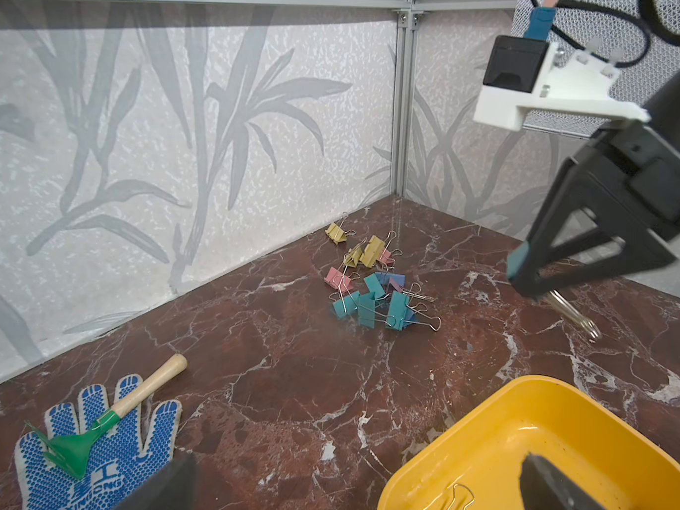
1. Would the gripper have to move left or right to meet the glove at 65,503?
For the glove at 65,503, it's left.
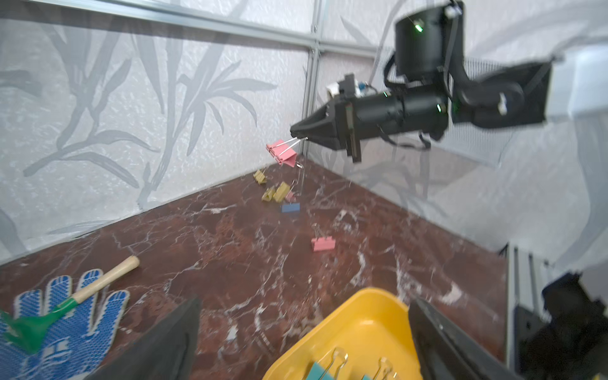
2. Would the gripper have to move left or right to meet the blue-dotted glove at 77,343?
For the blue-dotted glove at 77,343, it's left.
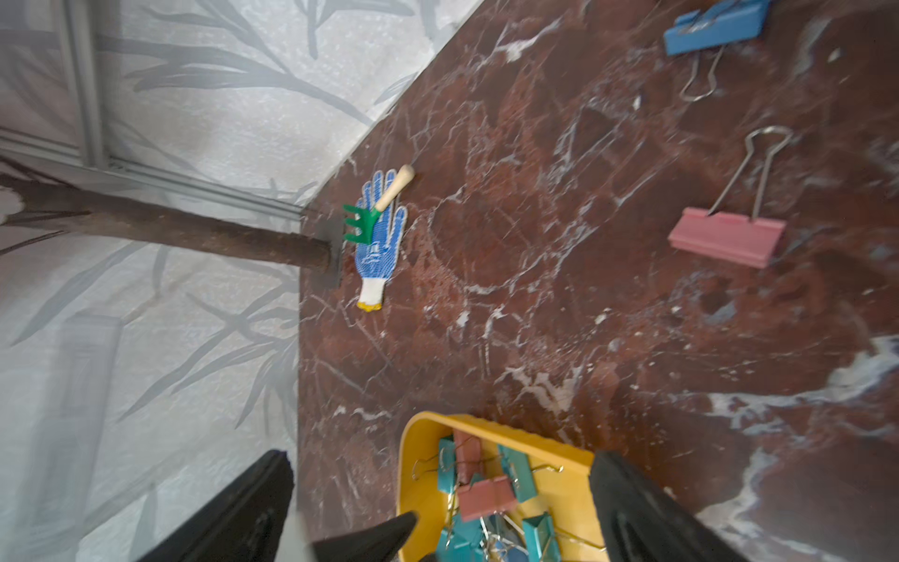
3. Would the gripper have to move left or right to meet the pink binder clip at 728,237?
For the pink binder clip at 728,237, it's right.
